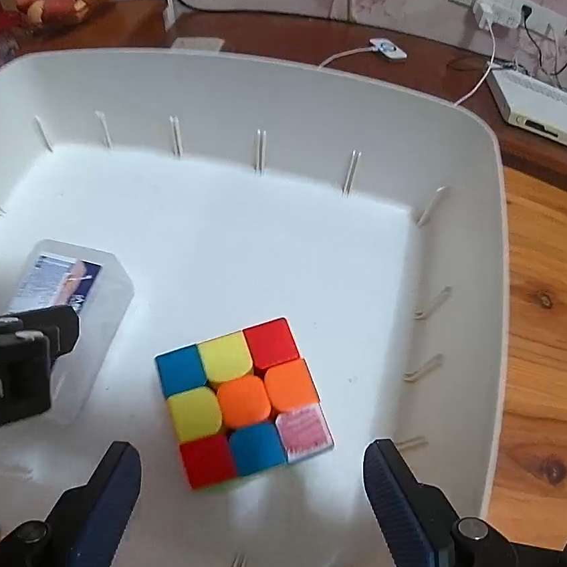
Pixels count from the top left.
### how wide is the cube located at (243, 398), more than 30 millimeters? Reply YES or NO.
NO

